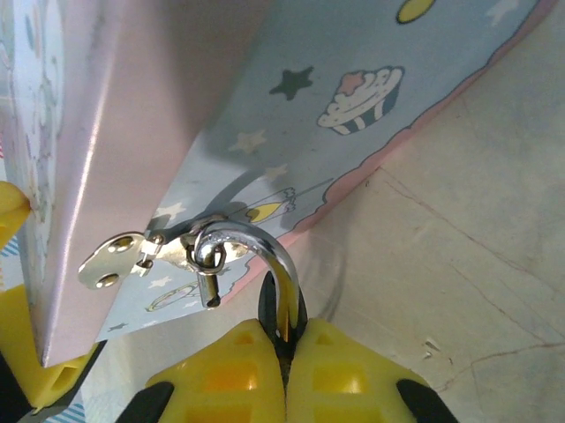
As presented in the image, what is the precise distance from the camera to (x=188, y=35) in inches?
1.54

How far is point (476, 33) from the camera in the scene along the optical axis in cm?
6.0

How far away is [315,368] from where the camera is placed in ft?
0.229

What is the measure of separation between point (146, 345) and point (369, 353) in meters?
0.234

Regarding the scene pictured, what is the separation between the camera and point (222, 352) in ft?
0.246

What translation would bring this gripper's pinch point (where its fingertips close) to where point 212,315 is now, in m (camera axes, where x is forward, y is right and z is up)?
(0.085, -0.035, -0.018)

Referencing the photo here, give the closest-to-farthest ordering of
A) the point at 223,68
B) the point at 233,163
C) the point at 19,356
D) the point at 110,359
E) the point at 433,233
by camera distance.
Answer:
1. the point at 223,68
2. the point at 233,163
3. the point at 433,233
4. the point at 19,356
5. the point at 110,359

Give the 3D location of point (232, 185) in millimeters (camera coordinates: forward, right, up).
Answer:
(72, -9, 6)

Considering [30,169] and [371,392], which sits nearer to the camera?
[371,392]

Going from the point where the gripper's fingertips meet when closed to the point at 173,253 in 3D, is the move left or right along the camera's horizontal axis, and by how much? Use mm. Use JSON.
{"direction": "left", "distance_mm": 28}

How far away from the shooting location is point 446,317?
85 mm

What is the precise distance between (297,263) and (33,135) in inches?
3.37

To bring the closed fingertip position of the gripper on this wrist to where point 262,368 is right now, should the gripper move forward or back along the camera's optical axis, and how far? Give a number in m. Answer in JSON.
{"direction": "back", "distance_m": 0.024}

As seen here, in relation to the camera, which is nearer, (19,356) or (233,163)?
(233,163)

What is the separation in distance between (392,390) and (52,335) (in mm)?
90

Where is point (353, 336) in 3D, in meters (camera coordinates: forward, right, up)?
(0.108, 0.023, -0.039)

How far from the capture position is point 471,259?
0.261 ft

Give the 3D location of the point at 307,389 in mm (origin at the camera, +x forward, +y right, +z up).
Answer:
(62, 5, -32)

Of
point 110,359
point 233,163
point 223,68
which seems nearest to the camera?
point 223,68

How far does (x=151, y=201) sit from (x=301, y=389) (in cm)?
4.3

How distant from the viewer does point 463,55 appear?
0.211ft

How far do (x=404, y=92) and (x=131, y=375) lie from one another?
325 mm

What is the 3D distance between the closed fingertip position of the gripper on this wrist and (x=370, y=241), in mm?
37

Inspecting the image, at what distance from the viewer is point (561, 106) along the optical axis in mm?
65

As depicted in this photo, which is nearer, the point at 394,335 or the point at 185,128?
the point at 185,128

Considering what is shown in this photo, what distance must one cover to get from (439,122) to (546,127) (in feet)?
0.069

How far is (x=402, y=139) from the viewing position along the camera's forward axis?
0.283 ft
